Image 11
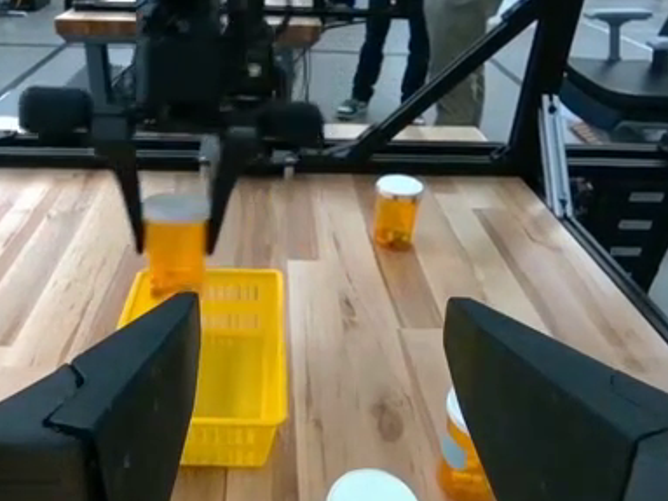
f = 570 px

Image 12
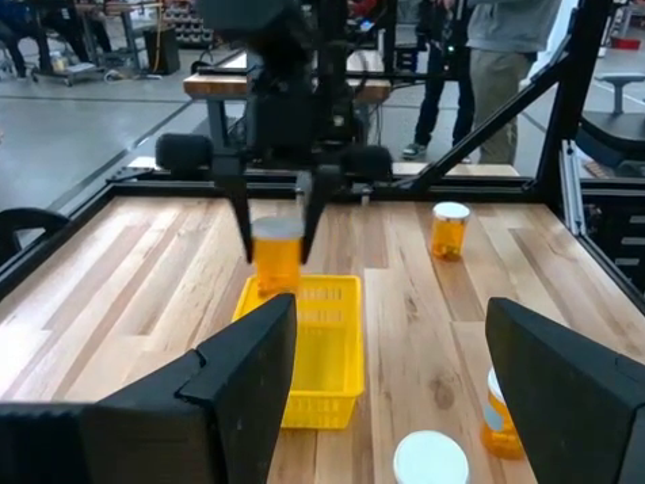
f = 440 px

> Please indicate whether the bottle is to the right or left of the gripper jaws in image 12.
right
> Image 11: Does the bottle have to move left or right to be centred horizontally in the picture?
left
